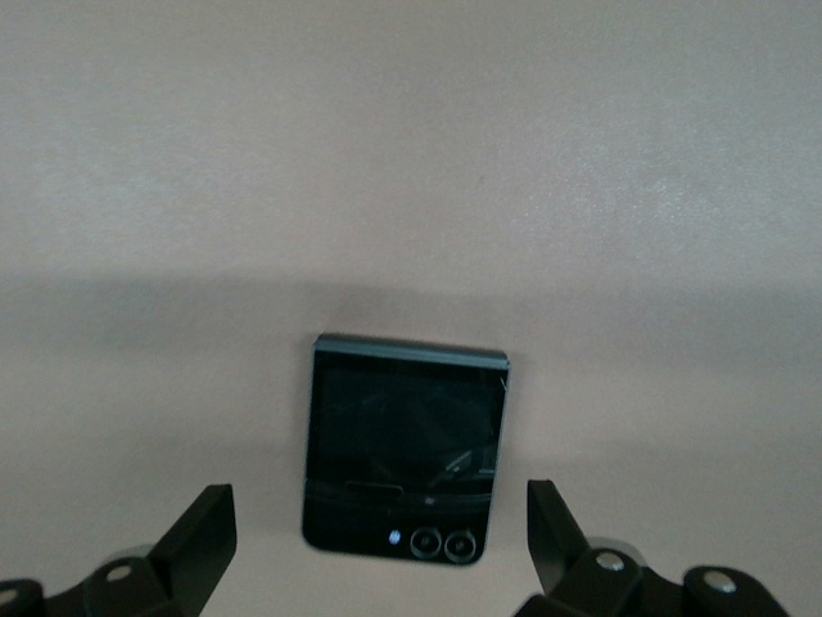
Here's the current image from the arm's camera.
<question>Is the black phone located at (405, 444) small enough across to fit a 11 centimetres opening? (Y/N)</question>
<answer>Y.</answer>
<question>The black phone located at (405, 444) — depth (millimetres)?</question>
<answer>189</answer>
